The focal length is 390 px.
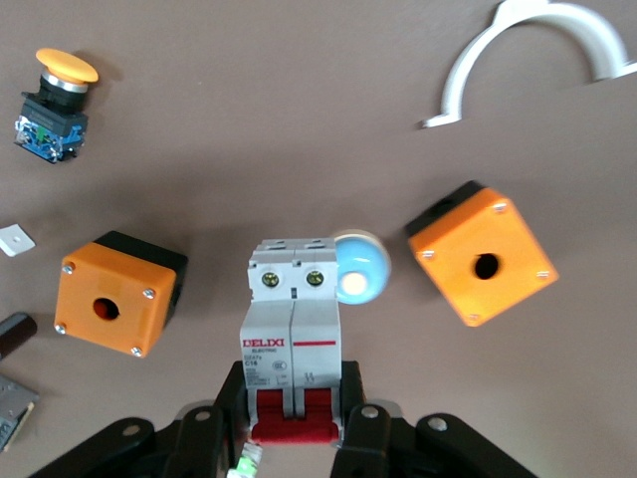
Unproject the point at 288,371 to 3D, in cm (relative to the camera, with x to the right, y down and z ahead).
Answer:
(-1.2, 4.8, 13.9)

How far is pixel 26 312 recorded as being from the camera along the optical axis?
0.387 m

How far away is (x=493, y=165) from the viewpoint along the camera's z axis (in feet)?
1.030

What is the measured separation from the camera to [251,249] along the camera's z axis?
0.350 meters

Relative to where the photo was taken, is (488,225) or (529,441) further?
(529,441)

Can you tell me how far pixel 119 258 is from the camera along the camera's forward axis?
0.313 metres

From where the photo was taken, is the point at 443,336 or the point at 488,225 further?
the point at 443,336

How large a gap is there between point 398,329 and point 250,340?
26.0cm

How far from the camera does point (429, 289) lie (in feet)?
1.164

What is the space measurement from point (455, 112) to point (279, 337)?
0.228 m

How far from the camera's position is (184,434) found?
106mm

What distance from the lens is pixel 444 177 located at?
1.046ft

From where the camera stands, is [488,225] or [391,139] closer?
[488,225]

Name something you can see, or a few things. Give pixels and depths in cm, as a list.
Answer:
- breaker [294, 316]: 14.3 cm
- blue-white dome [360, 270]: 30.8 cm

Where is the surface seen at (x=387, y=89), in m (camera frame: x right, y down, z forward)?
(0.052, -0.117, 0.297)

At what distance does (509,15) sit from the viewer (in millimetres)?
265

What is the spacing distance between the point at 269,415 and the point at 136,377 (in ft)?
1.091

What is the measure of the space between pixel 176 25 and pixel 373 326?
0.998 feet
